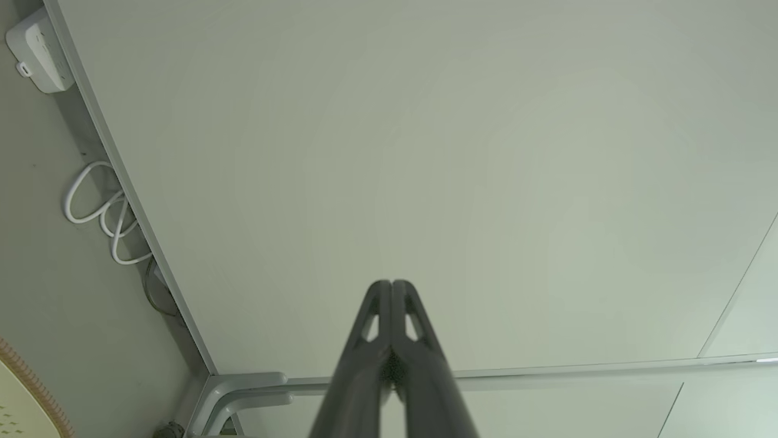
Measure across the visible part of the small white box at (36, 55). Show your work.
Actual span ≈ 6.2 cm
Edges: (17, 63), (59, 46)
Span in pixels = √((59 − 17)² + (63 − 46)²) = 45 px
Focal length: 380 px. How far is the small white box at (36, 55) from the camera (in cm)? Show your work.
Distance from the camera = focal length × actual span ÷ span in pixels = 380 × 6.2 ÷ 45 = 52.4 cm
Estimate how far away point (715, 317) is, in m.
0.812
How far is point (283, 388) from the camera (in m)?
0.937
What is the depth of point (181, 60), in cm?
52.8
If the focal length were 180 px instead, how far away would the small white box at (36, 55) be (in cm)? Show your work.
Distance from the camera = focal length × actual span ÷ span in pixels = 180 × 6.2 ÷ 45 = 24.8 cm
